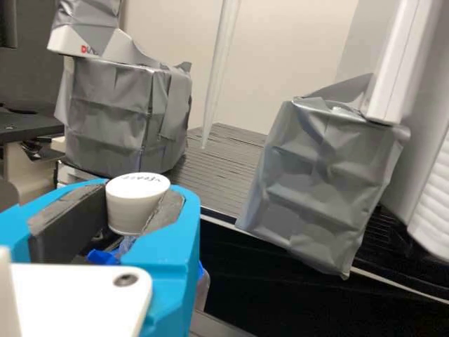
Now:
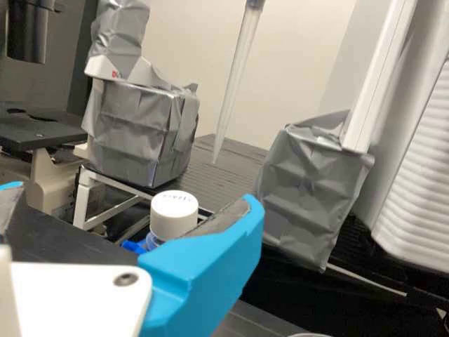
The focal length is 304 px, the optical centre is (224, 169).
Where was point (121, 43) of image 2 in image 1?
[89, 11]
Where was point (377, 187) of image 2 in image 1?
[412, 170]
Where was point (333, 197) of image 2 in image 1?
[356, 184]
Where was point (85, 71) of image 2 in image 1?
[48, 47]
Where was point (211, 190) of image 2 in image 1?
[210, 183]
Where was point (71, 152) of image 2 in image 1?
[48, 145]
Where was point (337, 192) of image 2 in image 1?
[361, 178]
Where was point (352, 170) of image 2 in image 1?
[380, 147]
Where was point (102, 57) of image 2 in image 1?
[66, 28]
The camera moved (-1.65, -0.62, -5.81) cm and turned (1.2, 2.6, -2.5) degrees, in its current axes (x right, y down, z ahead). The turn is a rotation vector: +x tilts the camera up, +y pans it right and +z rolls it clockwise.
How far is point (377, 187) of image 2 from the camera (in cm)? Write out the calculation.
Match in image 1: (412, 170)
Lens distortion: small
Without the rotation = (412, 170) rotated by (-1.2, -2.6, 2.5) degrees = (393, 184)
Disparity in x = 393 - 377 = 16 px
Pixels from centre = 393 - 224 = 169 px
Depth = (focal length * move right - pixels from centre * move ahead) / disparity = (304 * (-1.65) - 169 * (-5.81)) / 16 = (-501.6 - (-981.89)) / 16 = 480.29 / 16 = 30.0 cm
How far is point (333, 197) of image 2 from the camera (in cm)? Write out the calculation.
Match in image 1: (356, 184)
Lens distortion: small
Without the rotation = (356, 184) rotated by (-1.2, -2.6, 2.5) degrees = (339, 195)
Disparity in x = 339 - 333 = 6 px, too small to triangulate
Depth by eye ≈ 27.6 cm
